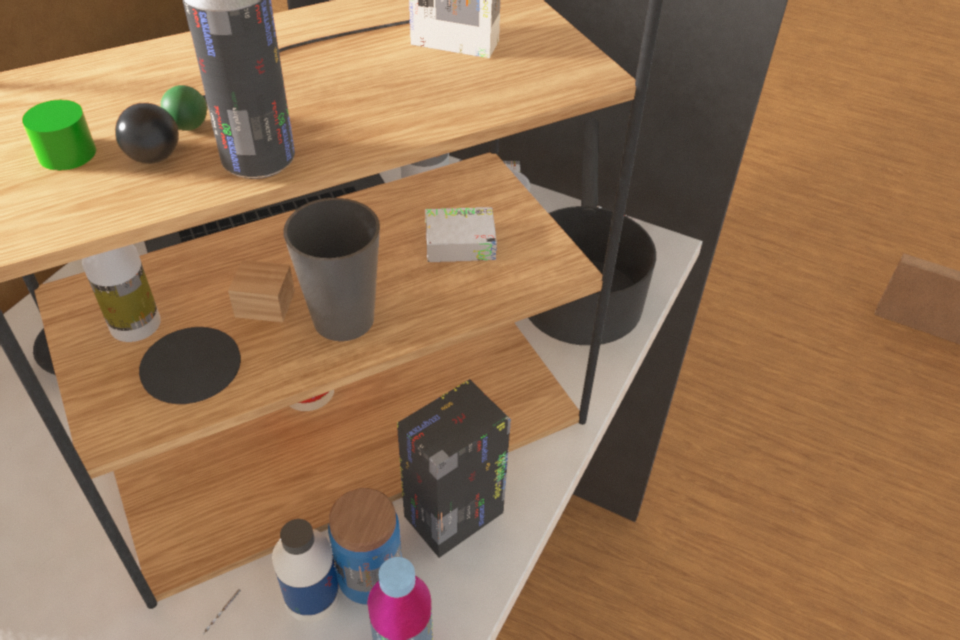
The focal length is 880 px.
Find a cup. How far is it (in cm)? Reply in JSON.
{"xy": [339, 279], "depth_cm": 75.3}
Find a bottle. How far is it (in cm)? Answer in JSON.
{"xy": [400, 603], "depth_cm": 74.2}
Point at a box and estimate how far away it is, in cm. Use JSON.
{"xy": [453, 466], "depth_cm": 82.7}
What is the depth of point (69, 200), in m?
0.61
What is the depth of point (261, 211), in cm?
129.1
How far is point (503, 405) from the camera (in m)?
1.06
